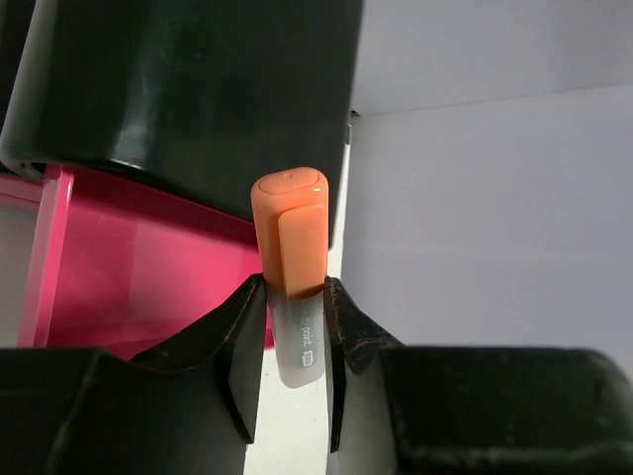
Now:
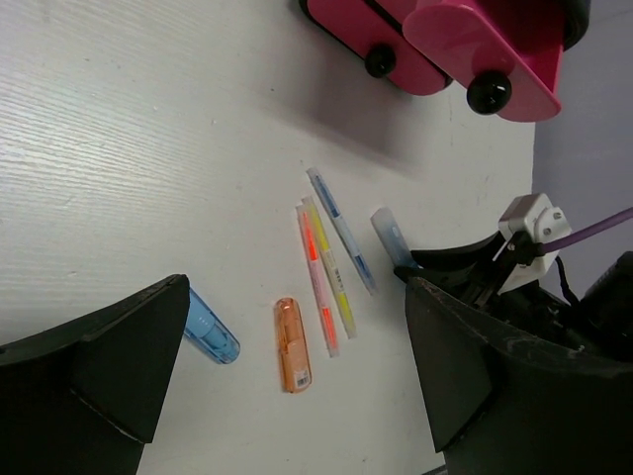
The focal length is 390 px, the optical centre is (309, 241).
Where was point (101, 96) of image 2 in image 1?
out of view
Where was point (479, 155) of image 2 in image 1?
hidden
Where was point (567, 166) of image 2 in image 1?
[374, 253]
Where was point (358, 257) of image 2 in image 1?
out of view
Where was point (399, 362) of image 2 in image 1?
out of view
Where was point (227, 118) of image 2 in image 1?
out of view
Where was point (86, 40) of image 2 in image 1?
out of view
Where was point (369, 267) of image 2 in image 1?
out of view
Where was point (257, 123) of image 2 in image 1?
out of view
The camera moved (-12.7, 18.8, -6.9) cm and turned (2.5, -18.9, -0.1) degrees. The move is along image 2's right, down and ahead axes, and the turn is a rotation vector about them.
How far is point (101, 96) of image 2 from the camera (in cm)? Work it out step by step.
Match in image 1: out of view, so can't triangulate
Depth by eye ≈ 25.4 cm
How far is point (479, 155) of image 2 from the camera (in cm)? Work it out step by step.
Match in image 1: hidden, so can't triangulate
Depth by eye ≈ 57.0 cm
